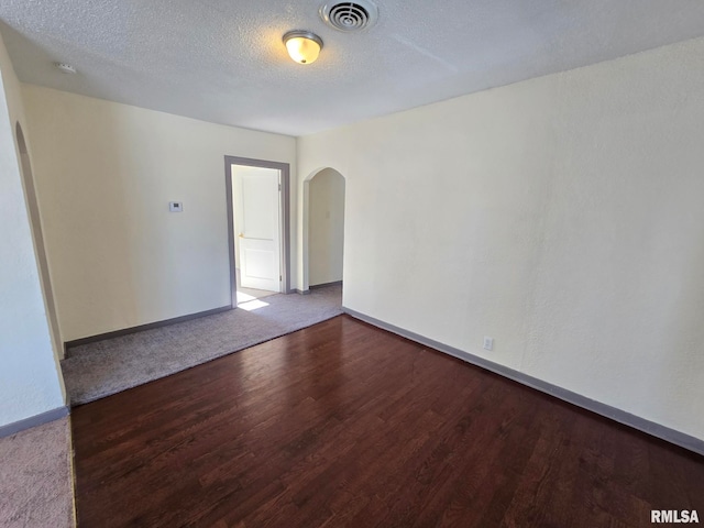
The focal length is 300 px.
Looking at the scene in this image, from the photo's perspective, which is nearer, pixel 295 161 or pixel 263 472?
pixel 263 472

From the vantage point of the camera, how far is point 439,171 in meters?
2.88

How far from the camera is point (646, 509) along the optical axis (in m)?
1.52

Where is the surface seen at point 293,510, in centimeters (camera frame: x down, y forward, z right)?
(122, 147, -29)

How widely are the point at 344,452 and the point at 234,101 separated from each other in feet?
10.1

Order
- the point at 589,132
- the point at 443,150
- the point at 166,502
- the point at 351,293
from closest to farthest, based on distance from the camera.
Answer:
the point at 166,502 < the point at 589,132 < the point at 443,150 < the point at 351,293

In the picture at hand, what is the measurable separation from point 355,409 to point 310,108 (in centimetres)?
281

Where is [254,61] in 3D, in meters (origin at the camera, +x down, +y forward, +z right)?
(-1.38, 2.03, -0.66)

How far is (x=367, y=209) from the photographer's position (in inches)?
143

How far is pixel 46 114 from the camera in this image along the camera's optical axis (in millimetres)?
2611

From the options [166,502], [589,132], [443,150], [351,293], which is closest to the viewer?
[166,502]

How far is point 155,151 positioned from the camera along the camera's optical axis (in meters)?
3.23

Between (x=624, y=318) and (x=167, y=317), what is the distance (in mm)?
4374

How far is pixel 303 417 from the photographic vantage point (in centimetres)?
211

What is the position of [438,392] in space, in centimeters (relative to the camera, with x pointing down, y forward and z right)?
(105, 243, 70)

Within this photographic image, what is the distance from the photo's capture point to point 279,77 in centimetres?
228

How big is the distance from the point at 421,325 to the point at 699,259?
209cm

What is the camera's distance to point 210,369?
2699mm

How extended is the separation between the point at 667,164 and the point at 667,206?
253mm

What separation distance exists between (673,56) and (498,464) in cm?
262

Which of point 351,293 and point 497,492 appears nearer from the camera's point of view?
point 497,492

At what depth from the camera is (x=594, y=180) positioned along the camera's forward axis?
2.07 metres

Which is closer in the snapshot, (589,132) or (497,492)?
(497,492)
